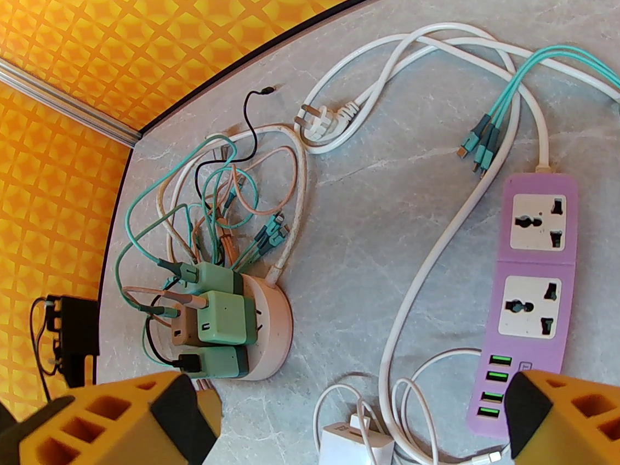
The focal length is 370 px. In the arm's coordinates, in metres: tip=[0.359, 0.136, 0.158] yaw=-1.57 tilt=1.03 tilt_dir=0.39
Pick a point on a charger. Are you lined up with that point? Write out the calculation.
Charger: at (357, 447)
Spot straight below the gripper: (474, 367)
Error right in the picture ≈ -0.075 m
Error up in the picture ≈ -0.053 m
Picture right, in the arm's axes = (cos(yaw), sin(yaw)) = (cos(-1.57), sin(-1.57)) = (0.001, -1.000)
Picture up, in the arm's axes = (-sin(yaw), cos(yaw)) = (1.000, 0.001)
Move = error right · picture right + error up · picture up = -0.075 · (0.001, -1.000) + (-0.053) · (1.000, 0.001) = (-0.053, 0.075) m
Goal = tip + move = (0.359, 0.136) + (-0.053, 0.075) = (0.306, 0.211) m
Distance to move = √((-0.053)² + 0.075²) = 0.092 m
Lined up (within 0.02 m)? 0.092 ≥ 0.02, so no
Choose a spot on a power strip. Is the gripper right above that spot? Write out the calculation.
Power strip: at (535, 255)
Spot straight below the gripper: (474, 367)
Error right in the picture ≈ 0.049 m
Error up in the picture ≈ 0.057 m
Picture right, in the arm's axes = (cos(yaw), sin(yaw)) = (cos(-1.57), sin(-1.57)) = (0.001, -1.000)
Picture up, in the arm's axes = (-sin(yaw), cos(yaw)) = (1.000, 0.001)
Move = error right · picture right + error up · picture up = 0.049 · (0.001, -1.000) + 0.057 · (1.000, 0.001) = (0.057, -0.049) m
Goal = tip + move = (0.359, 0.136) + (0.057, -0.049) = (0.416, 0.087) m
Distance to move = √(0.057² + (-0.049)²) = 0.075 m
Lined up (within 0.02 m)? 0.075 ≥ 0.02, so no
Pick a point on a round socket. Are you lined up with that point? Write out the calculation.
Round socket: at (271, 337)
Spot straight below the gripper: (474, 367)
Error right in the picture ≈ -0.160 m
Error up in the picture ≈ 0.030 m
Picture right, in the arm's axes = (cos(yaw), sin(yaw)) = (cos(-1.57), sin(-1.57)) = (0.001, -1.000)
Picture up, in the arm's axes = (-sin(yaw), cos(yaw)) = (1.000, 0.001)
Move = error right · picture right + error up · picture up = -0.160 · (0.001, -1.000) + 0.030 · (1.000, 0.001) = (0.030, 0.160) m
Goal = tip + move = (0.359, 0.136) + (0.030, 0.160) = (0.389, 0.296) m
Distance to move = √(0.030² + 0.160²) = 0.163 m
Lined up (within 0.02 m)? 0.163 ≥ 0.02, so no
